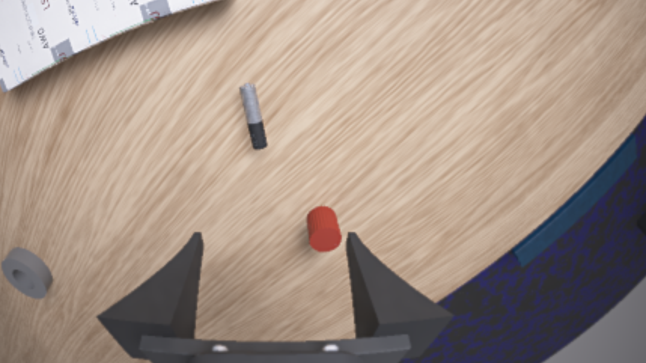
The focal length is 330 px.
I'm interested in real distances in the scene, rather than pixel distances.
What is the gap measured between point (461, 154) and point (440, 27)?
0.102 m

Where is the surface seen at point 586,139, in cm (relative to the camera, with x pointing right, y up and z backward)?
(27.3, 4.7, -26.0)

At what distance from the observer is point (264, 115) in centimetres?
21.4

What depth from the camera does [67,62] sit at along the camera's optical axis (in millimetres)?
168

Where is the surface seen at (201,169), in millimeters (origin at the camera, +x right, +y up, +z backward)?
(-89, 10, -227)

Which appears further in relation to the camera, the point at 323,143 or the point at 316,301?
the point at 316,301

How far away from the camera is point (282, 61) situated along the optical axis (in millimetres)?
197

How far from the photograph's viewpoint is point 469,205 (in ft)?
0.914

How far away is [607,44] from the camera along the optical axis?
0.210m

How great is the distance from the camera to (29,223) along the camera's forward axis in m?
0.225

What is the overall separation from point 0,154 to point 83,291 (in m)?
0.178

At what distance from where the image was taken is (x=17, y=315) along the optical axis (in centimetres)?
29.3

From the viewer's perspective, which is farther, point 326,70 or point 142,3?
point 326,70

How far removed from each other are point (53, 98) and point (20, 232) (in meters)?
0.169

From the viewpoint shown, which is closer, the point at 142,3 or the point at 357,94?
the point at 142,3

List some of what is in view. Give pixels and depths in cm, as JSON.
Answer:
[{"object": "battery", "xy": [253, 115], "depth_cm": 20.2}, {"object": "cap", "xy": [323, 229], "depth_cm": 23.4}]

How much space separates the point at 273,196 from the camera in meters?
0.247
